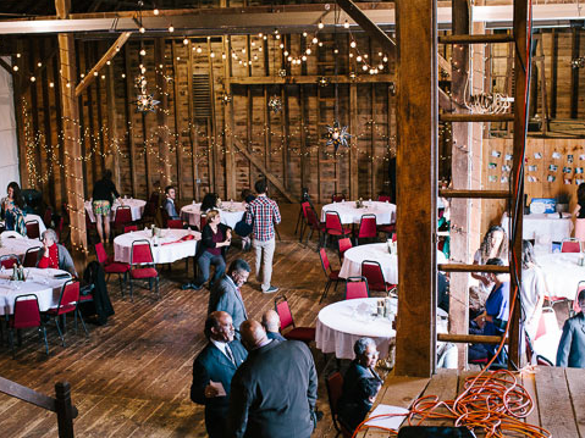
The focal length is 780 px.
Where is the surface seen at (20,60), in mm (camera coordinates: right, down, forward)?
(-6137, -3578, 17558)

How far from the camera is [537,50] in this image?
16.0 meters

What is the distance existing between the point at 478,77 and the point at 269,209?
3.46m

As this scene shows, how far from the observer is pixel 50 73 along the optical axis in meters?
17.7

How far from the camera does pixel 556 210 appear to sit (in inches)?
512

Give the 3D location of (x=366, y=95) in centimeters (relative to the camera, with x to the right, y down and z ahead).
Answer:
(162, -268, 1697)

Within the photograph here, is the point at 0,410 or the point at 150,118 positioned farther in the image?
the point at 150,118

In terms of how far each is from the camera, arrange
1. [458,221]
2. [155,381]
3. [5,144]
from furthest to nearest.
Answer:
[5,144] → [155,381] → [458,221]

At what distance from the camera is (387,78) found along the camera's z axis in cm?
1633

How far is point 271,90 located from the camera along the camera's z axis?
17.6 metres

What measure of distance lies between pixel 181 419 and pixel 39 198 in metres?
10.8

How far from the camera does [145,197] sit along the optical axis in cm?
1884

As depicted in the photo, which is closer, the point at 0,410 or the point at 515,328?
the point at 515,328

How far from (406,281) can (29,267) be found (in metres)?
7.52

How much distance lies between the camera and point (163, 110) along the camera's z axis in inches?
673

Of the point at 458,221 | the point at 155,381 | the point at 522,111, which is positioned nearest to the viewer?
the point at 522,111

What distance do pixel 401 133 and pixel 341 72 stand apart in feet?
44.3

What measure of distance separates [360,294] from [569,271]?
2655 mm

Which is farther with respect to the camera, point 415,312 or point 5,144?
point 5,144

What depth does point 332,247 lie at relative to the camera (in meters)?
14.0

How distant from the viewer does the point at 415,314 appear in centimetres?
388

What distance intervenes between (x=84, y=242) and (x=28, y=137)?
6445 millimetres

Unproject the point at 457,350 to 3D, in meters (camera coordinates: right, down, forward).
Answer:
(1.43, 1.15, 6.77)
